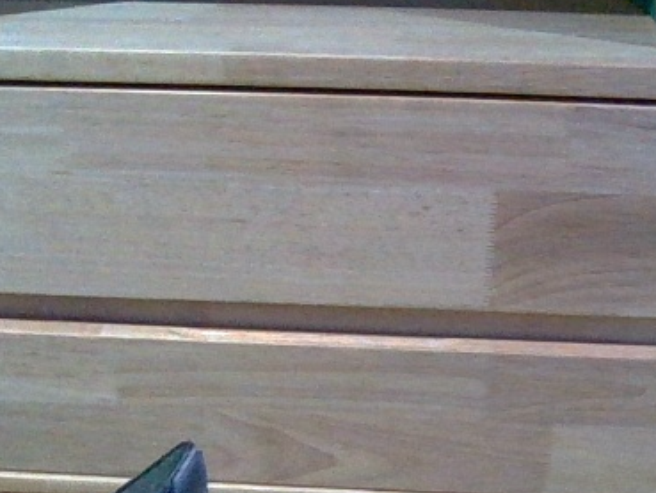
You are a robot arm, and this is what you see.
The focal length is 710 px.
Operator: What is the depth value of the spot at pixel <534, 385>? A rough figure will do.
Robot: approx. 45 cm
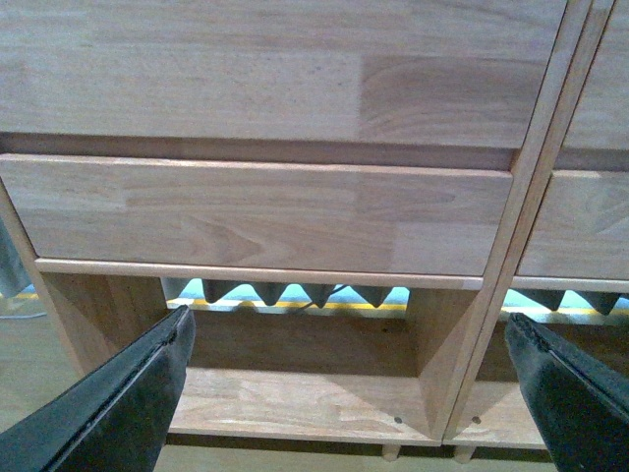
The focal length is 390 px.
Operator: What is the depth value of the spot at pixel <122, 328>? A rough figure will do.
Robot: approx. 68 cm
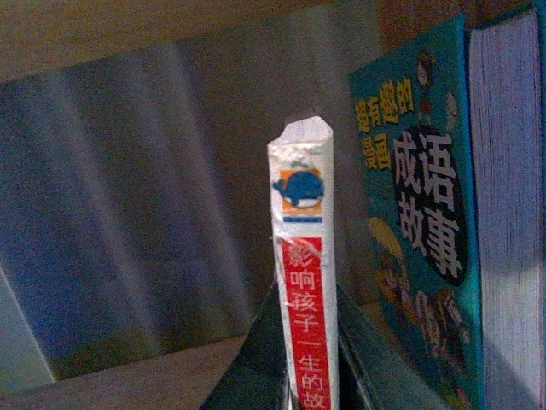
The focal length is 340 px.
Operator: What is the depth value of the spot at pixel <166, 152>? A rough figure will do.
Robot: approx. 44 cm
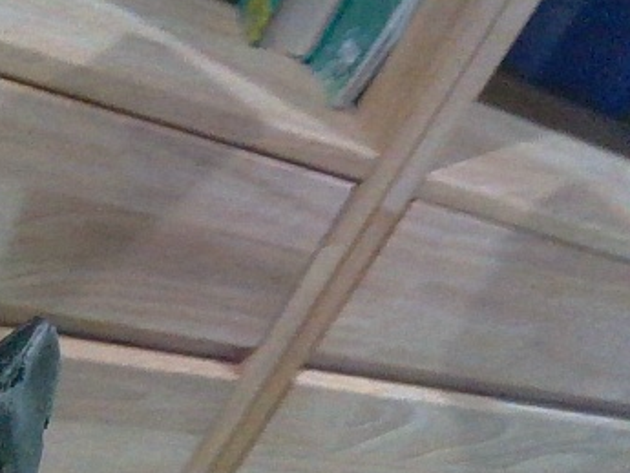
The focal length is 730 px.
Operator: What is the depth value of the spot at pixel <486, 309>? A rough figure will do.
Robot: approx. 51 cm
